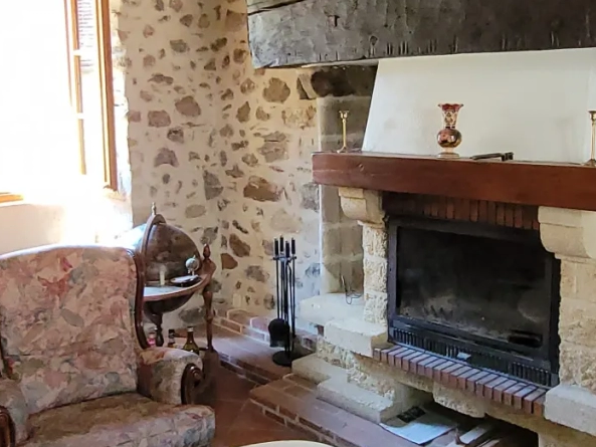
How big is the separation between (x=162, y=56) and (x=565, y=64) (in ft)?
8.23

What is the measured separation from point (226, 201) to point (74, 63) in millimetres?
1291

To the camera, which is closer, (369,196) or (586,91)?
(586,91)

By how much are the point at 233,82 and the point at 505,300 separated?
2.29 m

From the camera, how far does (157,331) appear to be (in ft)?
12.5

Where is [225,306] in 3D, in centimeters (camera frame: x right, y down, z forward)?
(-48, 55, 469)

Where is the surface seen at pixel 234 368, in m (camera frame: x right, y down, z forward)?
(-0.36, 0.81, 4.02)

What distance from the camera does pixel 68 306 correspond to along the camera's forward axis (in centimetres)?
277

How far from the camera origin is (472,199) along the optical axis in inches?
113

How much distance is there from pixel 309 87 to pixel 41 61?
73.5 inches

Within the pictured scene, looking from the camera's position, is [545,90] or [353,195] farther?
[353,195]

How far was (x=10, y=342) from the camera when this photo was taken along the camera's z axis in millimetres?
2649

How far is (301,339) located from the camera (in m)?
4.09

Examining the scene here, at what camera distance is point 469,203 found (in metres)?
2.92

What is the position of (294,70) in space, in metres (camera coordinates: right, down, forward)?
(-0.02, -0.85, 3.92)

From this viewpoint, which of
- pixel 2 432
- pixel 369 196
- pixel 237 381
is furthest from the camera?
pixel 237 381

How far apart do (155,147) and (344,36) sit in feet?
6.18

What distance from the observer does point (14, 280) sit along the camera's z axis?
2686 mm

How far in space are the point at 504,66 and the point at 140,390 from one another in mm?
1914

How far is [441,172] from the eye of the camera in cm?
284

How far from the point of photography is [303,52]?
297 centimetres

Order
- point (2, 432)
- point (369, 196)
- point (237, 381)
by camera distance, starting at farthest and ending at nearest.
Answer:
point (237, 381), point (369, 196), point (2, 432)
